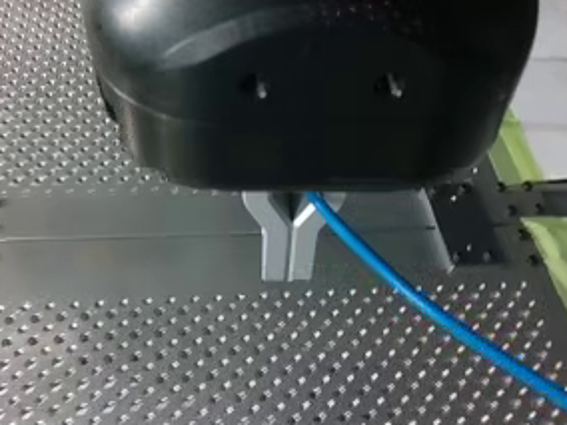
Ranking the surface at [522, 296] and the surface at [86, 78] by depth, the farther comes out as the surface at [86, 78].
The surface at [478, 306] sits 550 mm from the camera.
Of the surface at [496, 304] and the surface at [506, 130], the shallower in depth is the surface at [496, 304].
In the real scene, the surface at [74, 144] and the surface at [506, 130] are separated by 466 mm, point to point.
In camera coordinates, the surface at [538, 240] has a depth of 605 mm.
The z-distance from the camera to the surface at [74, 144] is 606 mm.
